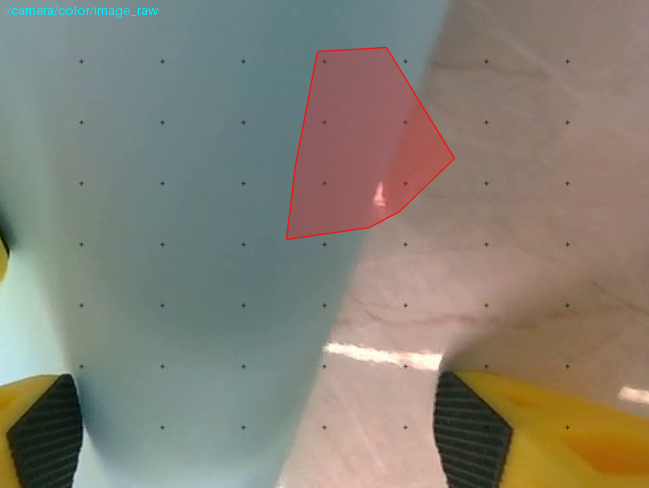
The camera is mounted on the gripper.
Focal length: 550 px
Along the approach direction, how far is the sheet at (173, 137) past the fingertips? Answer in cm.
0.9

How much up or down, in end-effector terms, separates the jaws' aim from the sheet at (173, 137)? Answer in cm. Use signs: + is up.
+4.4

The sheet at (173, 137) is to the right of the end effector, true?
No

